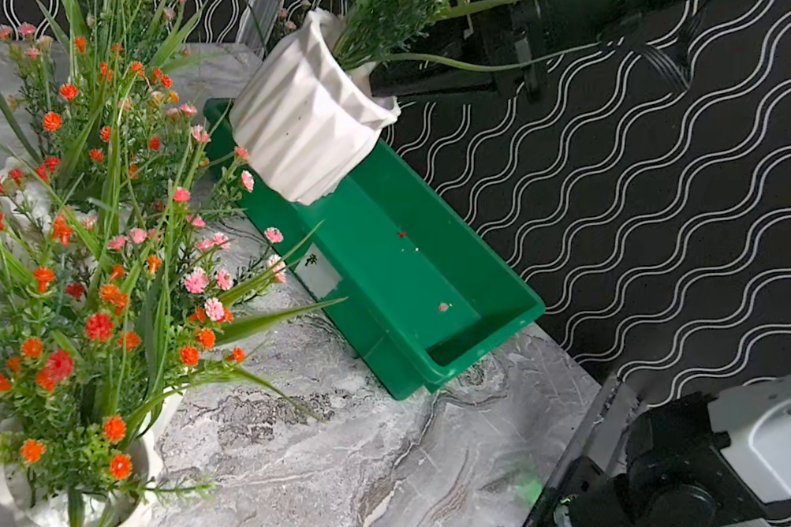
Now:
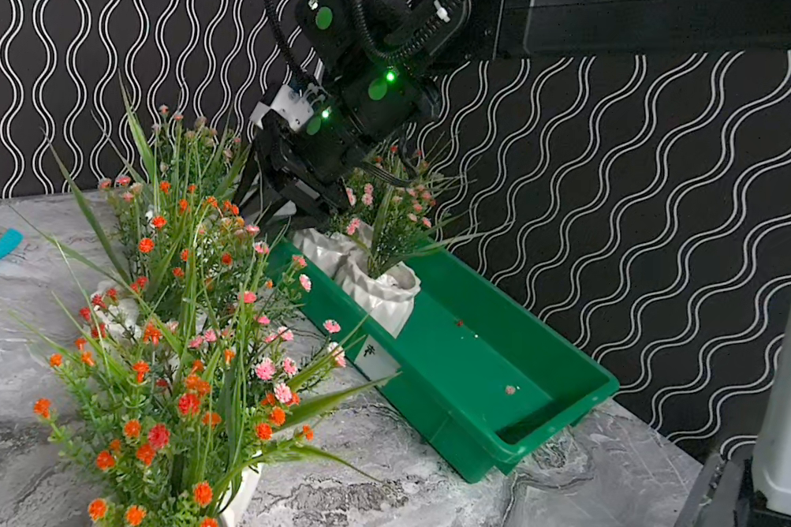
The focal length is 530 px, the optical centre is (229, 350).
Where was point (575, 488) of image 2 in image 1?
[489, 405]
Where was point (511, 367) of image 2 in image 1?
[446, 283]
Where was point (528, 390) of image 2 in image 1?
[460, 308]
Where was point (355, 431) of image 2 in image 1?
[287, 343]
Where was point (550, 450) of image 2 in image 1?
[472, 369]
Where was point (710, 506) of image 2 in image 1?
[602, 424]
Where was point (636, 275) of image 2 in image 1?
[575, 199]
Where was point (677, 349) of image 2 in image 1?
[598, 275]
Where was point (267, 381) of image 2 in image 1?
[198, 295]
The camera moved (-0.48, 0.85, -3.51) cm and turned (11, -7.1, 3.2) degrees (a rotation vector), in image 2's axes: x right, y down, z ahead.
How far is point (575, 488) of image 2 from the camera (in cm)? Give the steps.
Same point in image 1: (489, 405)
Lens distortion: small, but non-square pixels can throw off triangulation
Depth ~ 53.5 cm
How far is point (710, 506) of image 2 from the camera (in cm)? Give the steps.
Same point in image 1: (602, 424)
Lens distortion: small, but non-square pixels can throw off triangulation
Depth ~ 57.1 cm
